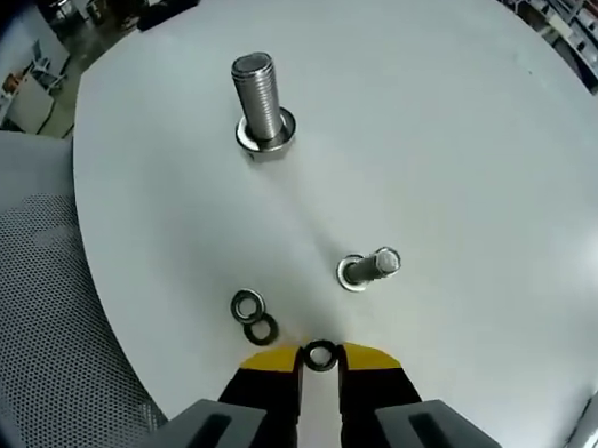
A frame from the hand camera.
Question: From the camera's point of view, is the surface at 358,39 or the surface at 305,159 farther away?
Answer: The surface at 358,39

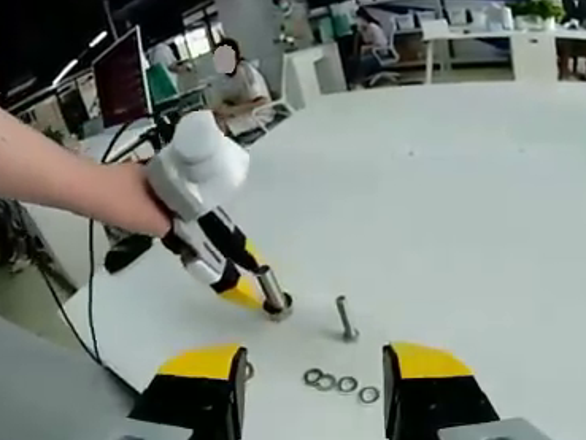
Question: From the camera's point of view, is the surface at 372,342 or the surface at 350,202 farther away?
Answer: The surface at 350,202

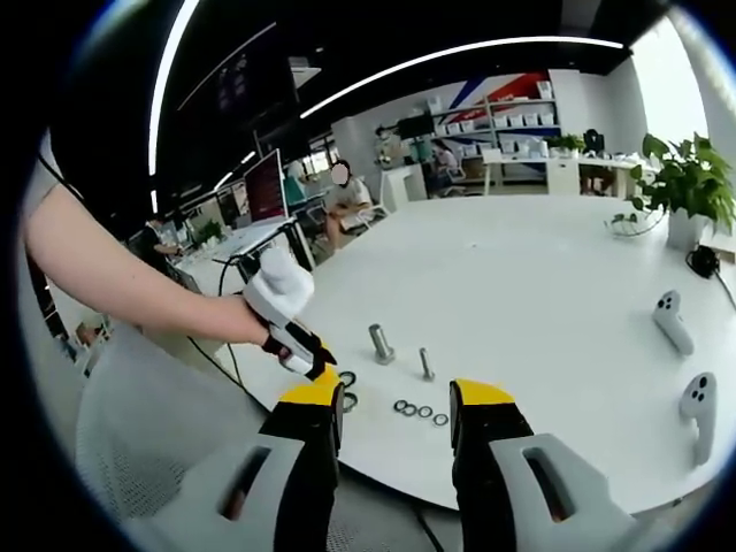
Question: From the camera's point of view, is the surface at 405,450 or the surface at 397,267 farther away?
Answer: The surface at 397,267

